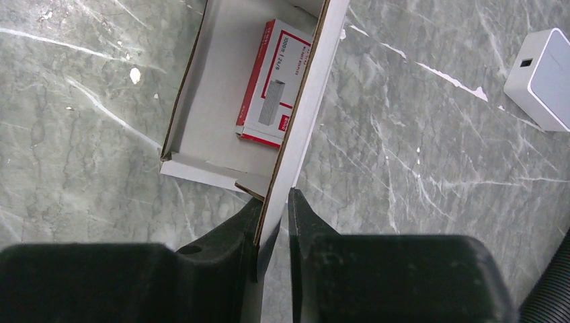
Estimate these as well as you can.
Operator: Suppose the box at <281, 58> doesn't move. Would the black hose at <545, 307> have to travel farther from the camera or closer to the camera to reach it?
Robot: closer
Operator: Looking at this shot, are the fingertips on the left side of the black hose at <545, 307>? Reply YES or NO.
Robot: YES
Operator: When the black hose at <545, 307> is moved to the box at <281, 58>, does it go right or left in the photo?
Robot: left
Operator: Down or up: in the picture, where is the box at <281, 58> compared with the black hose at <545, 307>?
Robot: up
